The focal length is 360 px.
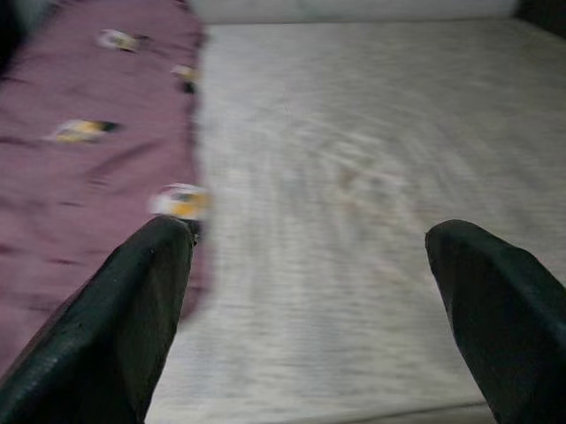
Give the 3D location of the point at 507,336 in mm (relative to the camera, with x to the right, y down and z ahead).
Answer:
(43, 25, 70)

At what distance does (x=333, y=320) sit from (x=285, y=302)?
0.212 ft

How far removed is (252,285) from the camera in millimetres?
477

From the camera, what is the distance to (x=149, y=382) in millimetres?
74

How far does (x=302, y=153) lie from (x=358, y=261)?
275 millimetres

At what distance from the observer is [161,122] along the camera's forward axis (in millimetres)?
737

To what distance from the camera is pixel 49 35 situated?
3.271 ft

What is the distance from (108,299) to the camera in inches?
2.42

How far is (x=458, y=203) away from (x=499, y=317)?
0.586 m

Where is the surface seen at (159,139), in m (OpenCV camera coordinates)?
(-0.235, -0.132, 0.680)

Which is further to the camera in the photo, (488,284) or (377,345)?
(377,345)

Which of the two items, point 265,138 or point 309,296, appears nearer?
point 309,296

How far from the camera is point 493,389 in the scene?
0.075 metres

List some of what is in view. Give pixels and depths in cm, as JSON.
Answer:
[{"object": "mattress", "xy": [354, 177], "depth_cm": 65.1}]

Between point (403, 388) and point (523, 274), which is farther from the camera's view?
point (403, 388)

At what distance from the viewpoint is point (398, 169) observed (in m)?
0.671

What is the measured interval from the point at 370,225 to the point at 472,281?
19.17 inches

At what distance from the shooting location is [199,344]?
16.39 inches
